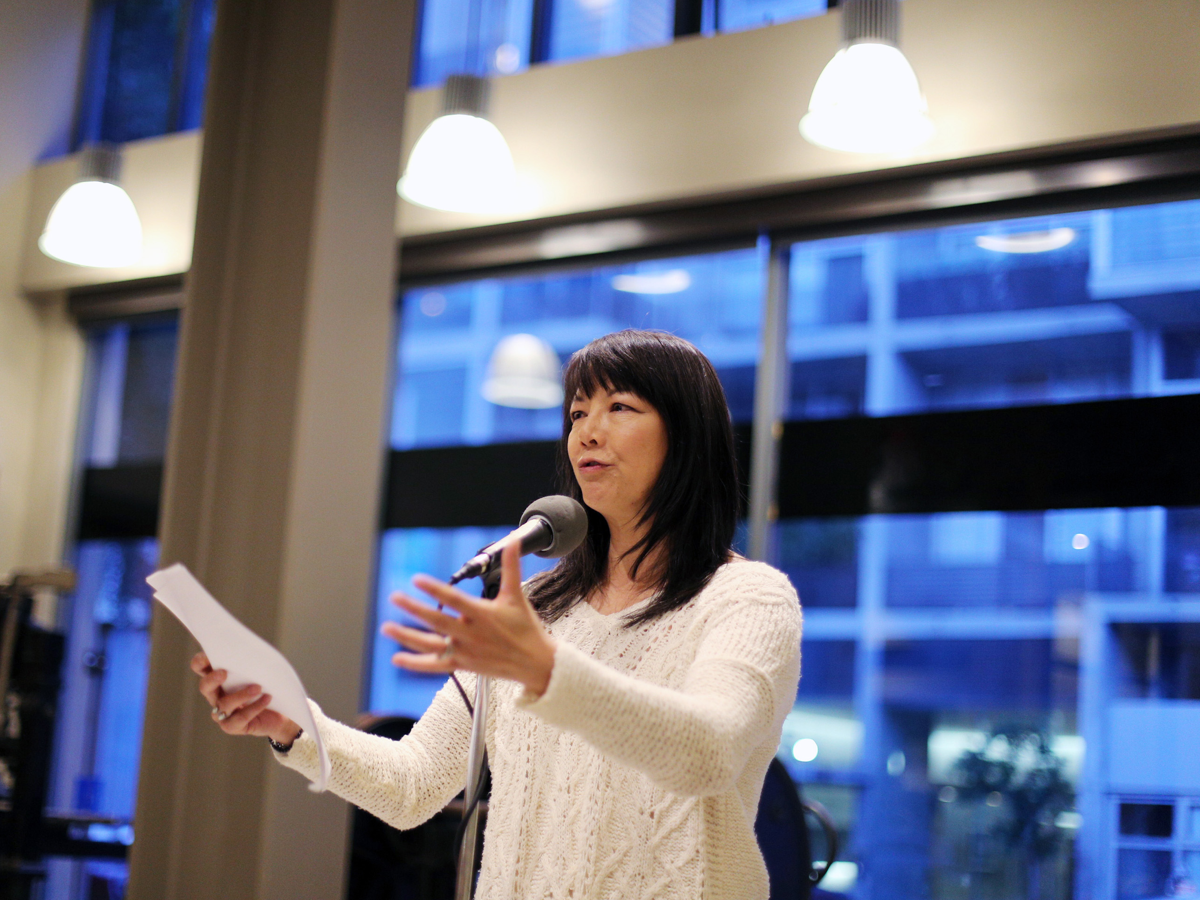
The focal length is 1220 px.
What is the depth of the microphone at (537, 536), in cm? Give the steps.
Edge pixels: (449, 583), (582, 506)
Physical size across the view ~ 18.9 cm
Size in pixels = sqrt((582 - 449)**2 + (583 - 506)**2) = 154 px
Distance from the camera = focal length * physical size / size in pixels = 1220 * 18.9 / 154 = 149.7 cm
